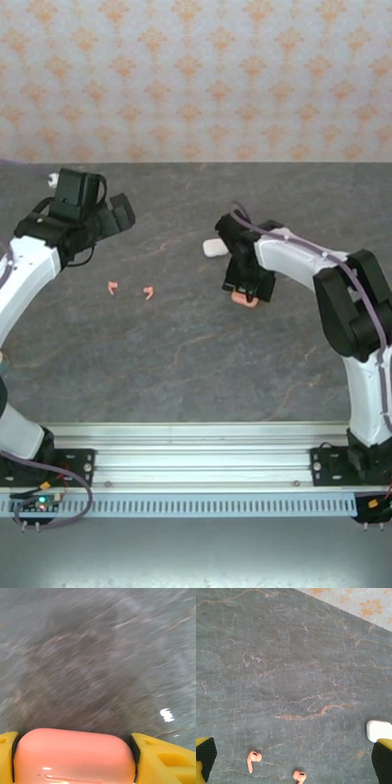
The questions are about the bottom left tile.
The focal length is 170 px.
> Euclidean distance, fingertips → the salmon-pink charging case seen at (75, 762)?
19 mm
